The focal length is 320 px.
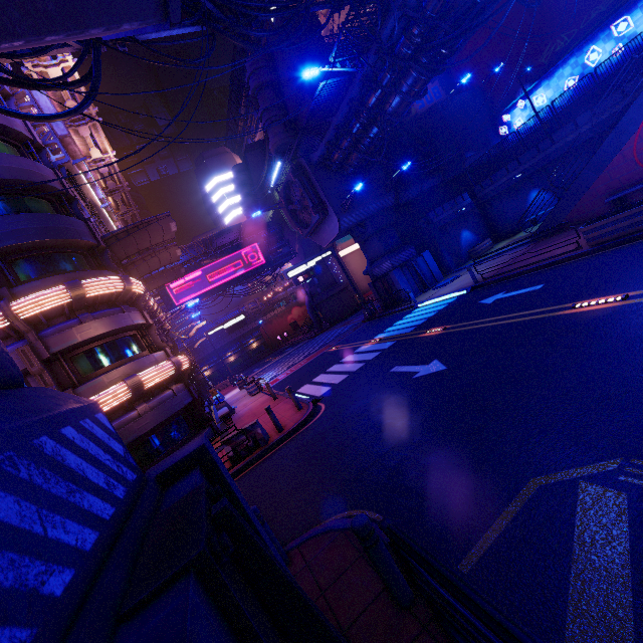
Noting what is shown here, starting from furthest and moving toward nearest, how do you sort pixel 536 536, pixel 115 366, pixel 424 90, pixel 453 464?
1. pixel 424 90
2. pixel 115 366
3. pixel 453 464
4. pixel 536 536

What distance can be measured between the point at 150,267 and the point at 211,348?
35841mm

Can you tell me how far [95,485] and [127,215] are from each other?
43798mm

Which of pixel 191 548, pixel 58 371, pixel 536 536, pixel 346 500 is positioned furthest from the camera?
pixel 58 371

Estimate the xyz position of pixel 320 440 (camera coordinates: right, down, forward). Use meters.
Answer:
(-0.02, 3.57, 9.63)

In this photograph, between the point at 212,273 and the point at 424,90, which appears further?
the point at 212,273

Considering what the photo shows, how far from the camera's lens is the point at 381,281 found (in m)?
26.1

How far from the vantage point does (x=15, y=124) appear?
50.8 feet

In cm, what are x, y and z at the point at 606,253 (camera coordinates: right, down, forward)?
(1002, -239, 1131)

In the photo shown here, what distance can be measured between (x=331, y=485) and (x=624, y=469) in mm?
5014

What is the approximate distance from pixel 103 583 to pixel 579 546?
432 centimetres

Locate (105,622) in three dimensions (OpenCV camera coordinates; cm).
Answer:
(-99, 138, 147)

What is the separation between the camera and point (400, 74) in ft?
54.4

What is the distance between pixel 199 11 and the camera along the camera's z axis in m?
10.4

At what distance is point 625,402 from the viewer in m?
4.80

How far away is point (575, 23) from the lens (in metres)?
23.3

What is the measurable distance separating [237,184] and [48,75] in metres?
24.4

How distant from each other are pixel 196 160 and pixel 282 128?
47.5m

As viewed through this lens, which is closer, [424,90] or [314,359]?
[424,90]

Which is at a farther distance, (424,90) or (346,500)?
(424,90)

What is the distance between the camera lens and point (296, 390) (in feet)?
59.1

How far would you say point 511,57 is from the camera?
27266 mm

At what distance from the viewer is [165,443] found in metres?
15.0
